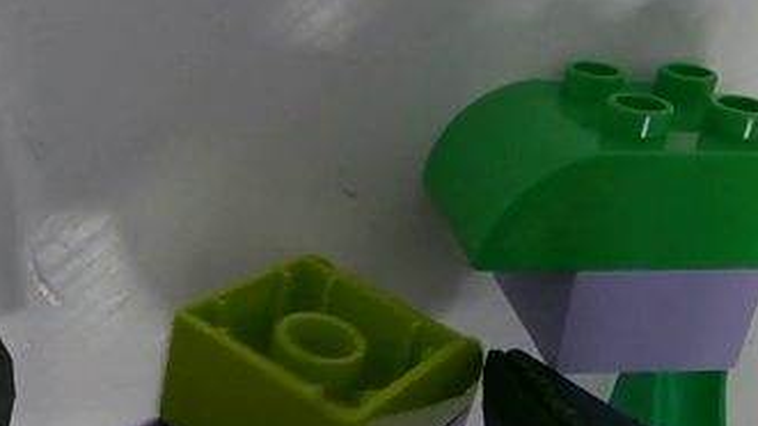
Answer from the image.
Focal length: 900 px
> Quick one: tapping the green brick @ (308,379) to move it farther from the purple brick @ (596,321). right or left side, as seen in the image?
Right
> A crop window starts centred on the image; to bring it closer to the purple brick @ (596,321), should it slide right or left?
Right
